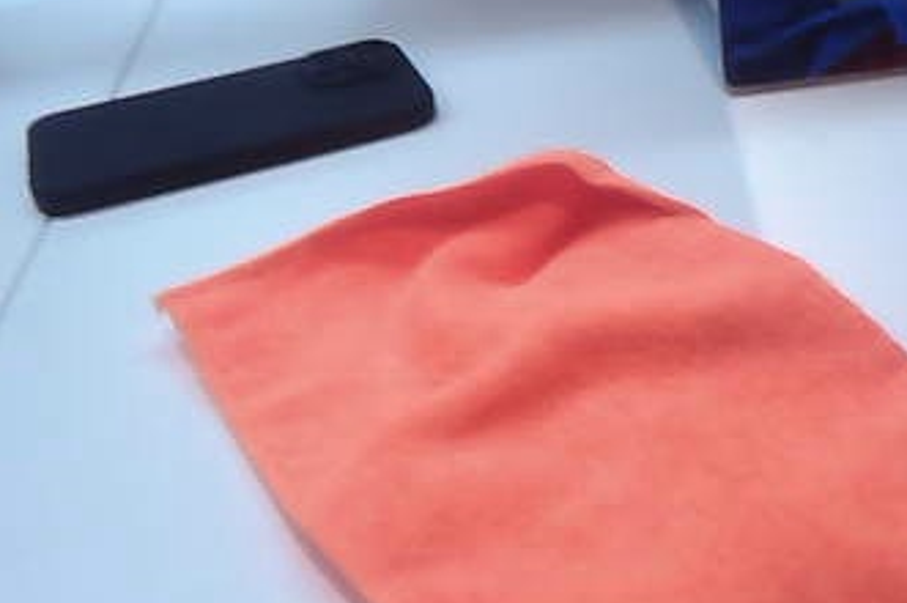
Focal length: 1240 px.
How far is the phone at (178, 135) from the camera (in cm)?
49.2
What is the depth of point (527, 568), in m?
0.276
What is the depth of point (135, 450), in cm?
34.9
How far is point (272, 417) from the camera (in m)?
0.348
